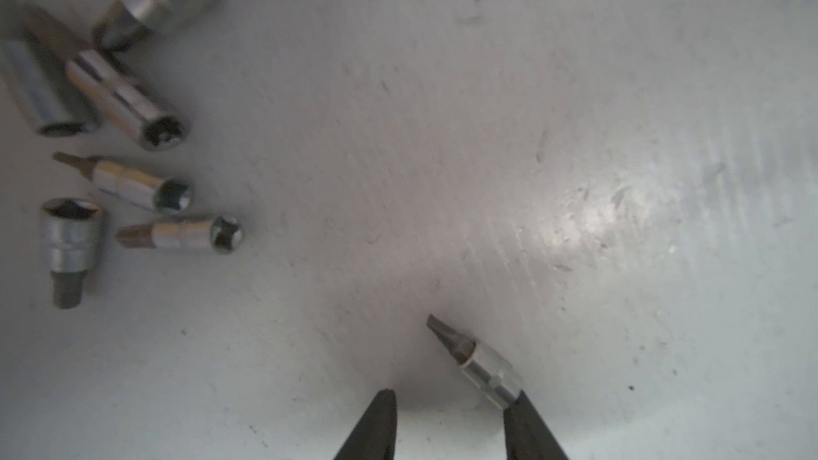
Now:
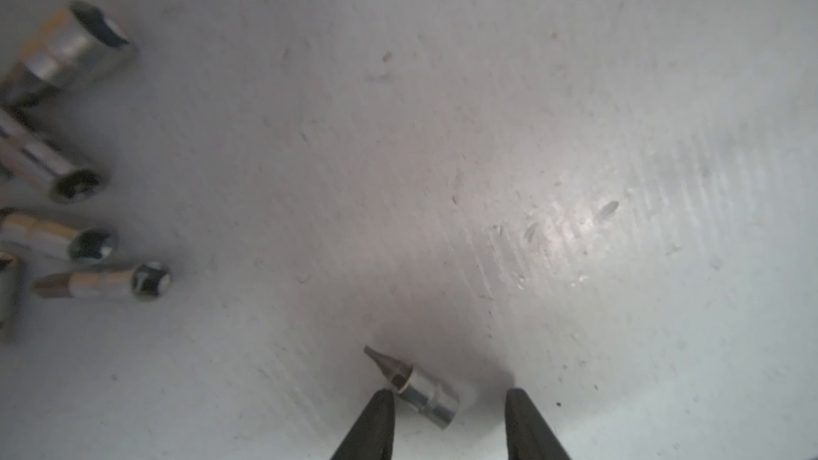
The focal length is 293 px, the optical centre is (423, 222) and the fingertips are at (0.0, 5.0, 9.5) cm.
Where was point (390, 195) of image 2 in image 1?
[470, 151]
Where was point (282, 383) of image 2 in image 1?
[343, 348]
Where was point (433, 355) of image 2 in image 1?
[501, 327]
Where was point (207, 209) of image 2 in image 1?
[281, 162]
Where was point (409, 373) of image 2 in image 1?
[472, 347]
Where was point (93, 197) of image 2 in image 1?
[174, 147]
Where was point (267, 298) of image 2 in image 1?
[334, 259]
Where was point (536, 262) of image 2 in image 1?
[622, 230]
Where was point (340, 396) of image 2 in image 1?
[400, 365]
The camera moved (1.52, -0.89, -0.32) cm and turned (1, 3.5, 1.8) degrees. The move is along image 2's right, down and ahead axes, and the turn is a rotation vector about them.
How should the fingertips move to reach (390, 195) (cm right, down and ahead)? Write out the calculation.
Match in image 1: (470, 151)
Lens distortion: small
Corrected for the turn = (470, 151) rotated by (-1, -3.5, -1.8) degrees = (450, 156)
Shift in x = 450 - 390 = 60 px
Pixels from centre = 450 - 423 = 27 px
Depth = (focal length · move right - pixels from centre · move ahead) / shift = (293 · 1.52 - 27 · (-0.32)) / 60 = (445.36 - (-8.64)) / 60 = 454 / 60 = 7.6 cm
Right of the camera = (x - centre x) · depth / focal length = (390 - 423) · 7.6 / 293 = -0.9 cm
Down from the camera = (y - centre y) · depth / focal length = (195 - 222) · 7.6 / 293 = -0.7 cm
From the fingertips = (right, down, depth) - fingertips = (-0.9, -0.7, 7.6) - (0.0, 5.0, 9.5) = (-0.9, -5.7, -1.9) cm
Between the fingers? no
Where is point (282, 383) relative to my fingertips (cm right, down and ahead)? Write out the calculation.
Match in image 1: (343, 348)
Lens distortion: small
Corrected for the turn = (343, 348) rotated by (-1, -3.5, -1.8) degrees = (327, 359)
Shift in x = 327 - 282 = 45 px
Pixels from centre = 327 - 423 = -96 px
Depth = (focal length · move right - pixels from centre · move ahead) / shift = (293 · 1.52 - (-96) · (-0.32)) / 45 = (445.36 - 30.72) / 45 = 414.64 / 45 = 9.2 cm
Right of the camera ≈ -4.5 cm
Down from the camera ≈ 4.8 cm
From the fingertips = (right, down, depth) - fingertips = (-4.5, 4.8, 9.2) - (0.0, 5.0, 9.5) = (-4.5, -0.2, -0.3) cm
Between the fingers? maybe
